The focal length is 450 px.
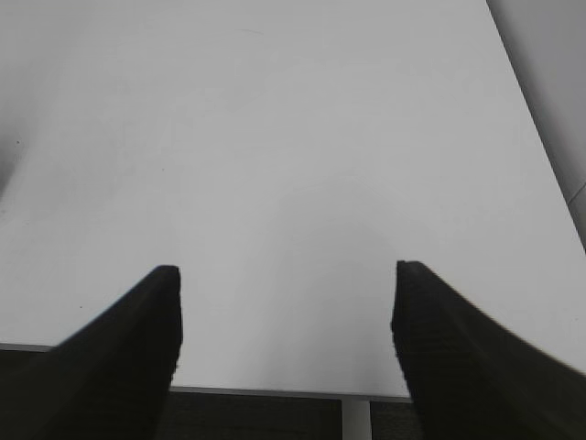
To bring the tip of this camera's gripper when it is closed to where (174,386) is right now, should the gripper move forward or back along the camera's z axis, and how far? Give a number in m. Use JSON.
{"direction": "forward", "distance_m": 0.198}

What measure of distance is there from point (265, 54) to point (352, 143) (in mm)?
167

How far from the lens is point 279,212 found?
40.6cm

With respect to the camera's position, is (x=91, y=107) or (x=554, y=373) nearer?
(x=554, y=373)

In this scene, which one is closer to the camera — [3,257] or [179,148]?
[3,257]

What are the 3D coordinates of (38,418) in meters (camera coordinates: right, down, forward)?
(-0.033, 0.028, 0.059)

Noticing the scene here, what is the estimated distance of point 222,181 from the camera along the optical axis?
0.424 meters

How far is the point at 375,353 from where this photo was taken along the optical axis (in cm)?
33.5

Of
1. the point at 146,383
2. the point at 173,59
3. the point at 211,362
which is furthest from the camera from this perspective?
the point at 173,59

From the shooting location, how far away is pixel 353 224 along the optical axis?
0.399 m

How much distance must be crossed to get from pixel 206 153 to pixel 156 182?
57 millimetres

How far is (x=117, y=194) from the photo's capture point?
413 millimetres

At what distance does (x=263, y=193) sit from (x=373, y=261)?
0.118m

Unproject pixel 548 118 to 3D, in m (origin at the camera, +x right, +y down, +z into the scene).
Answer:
(0.279, -0.093, 0.499)

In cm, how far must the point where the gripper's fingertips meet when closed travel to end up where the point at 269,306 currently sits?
24.0

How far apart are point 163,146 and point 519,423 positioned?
0.429 metres

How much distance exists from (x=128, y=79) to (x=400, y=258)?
35.3 centimetres

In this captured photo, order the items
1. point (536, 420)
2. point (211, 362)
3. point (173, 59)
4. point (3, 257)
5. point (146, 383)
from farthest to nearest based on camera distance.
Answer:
1. point (173, 59)
2. point (3, 257)
3. point (211, 362)
4. point (146, 383)
5. point (536, 420)

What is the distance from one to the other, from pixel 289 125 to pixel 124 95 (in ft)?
0.600

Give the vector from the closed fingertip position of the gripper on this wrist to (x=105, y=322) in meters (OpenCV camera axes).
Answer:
(-0.035, -0.002, -0.034)

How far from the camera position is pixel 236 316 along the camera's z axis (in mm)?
348

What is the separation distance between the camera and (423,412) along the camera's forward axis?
0.333ft

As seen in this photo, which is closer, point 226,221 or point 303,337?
point 303,337

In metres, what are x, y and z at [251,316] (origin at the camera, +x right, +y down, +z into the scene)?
(-0.034, 0.088, 0.349)

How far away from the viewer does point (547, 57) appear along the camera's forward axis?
1.708 feet

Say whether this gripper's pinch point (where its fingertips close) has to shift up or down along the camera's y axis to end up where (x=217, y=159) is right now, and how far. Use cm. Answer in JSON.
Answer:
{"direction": "up", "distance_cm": 6.8}

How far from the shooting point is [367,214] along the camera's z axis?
1.333 ft
